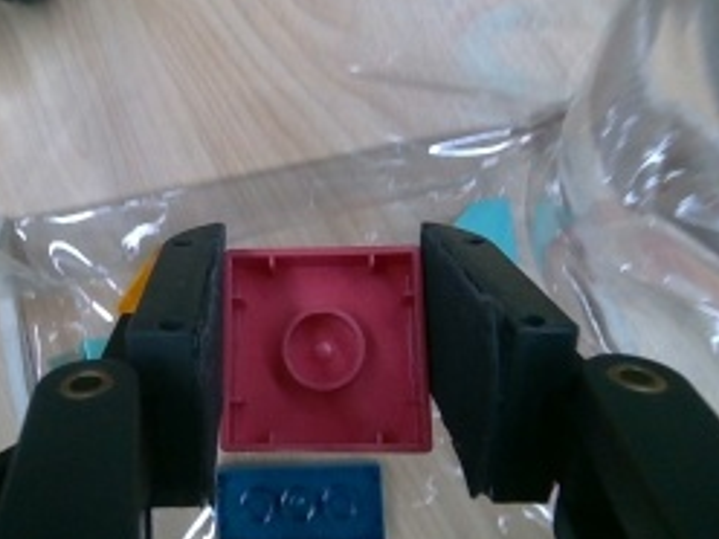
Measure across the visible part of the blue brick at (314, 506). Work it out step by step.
Real span ≈ 6.3 cm
Edges: (217, 509), (379, 504)
Apparent span = √((379 − 217)² + (509 − 504)²) = 162 px
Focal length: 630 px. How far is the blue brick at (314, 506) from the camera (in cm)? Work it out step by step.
Distance from the camera = focal length × real span / apparent span = 630 × 6.3 / 162 = 24.5 cm
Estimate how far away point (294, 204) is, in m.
0.266
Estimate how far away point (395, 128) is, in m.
0.268
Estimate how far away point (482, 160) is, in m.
0.264
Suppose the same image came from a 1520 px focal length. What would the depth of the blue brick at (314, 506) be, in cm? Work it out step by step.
Distance from the camera = focal length × real span / apparent span = 1520 × 6.3 / 162 = 59.1 cm
